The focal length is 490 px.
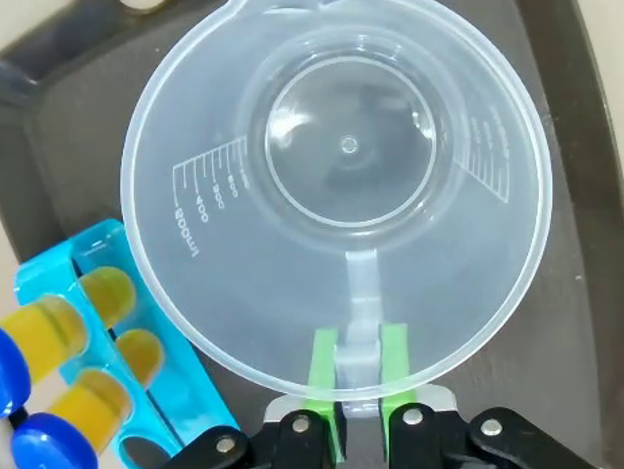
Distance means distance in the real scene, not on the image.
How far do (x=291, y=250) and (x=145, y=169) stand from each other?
0.083m

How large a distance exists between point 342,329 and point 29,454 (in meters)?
0.125

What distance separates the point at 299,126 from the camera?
0.635 ft

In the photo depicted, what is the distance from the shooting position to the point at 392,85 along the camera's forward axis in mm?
181

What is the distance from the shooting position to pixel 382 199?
203mm

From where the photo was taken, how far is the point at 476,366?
24.5 centimetres

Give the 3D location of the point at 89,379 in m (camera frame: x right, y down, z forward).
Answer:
(-0.095, 0.062, 0.190)

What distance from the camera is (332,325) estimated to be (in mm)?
143

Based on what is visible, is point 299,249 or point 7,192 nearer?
point 299,249

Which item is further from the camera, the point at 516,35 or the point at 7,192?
the point at 7,192

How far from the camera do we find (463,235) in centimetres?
14.6

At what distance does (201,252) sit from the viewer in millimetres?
130

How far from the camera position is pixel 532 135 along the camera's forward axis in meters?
0.096

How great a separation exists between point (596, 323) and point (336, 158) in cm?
16.4

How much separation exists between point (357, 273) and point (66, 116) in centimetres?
16.7

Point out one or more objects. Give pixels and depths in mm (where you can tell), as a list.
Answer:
- clear measuring beaker (343, 150)
- dark tray (580, 300): 229 mm
- blue rack (193, 414): 243 mm

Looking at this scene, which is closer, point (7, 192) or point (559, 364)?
point (7, 192)

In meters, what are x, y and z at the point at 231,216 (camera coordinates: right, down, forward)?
(-0.026, -0.006, 0.157)
